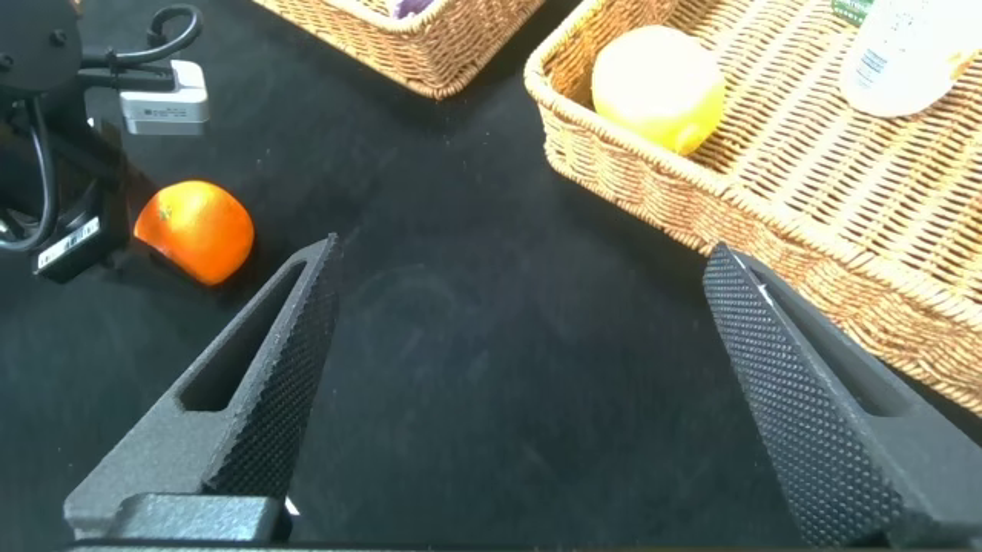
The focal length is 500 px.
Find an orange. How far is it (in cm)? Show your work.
Pixel: (195, 230)
Opposite edges: (174, 263), (225, 190)
Span in pixels = sqrt((225 - 174)^2 + (263 - 190)^2) = 89 px
True span ≈ 6.0 cm
Depth = focal length * true span / span in pixels = 500 * 6.0 / 89 = 33.7 cm
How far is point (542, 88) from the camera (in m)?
0.264
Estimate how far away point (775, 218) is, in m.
0.203
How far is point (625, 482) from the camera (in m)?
0.237
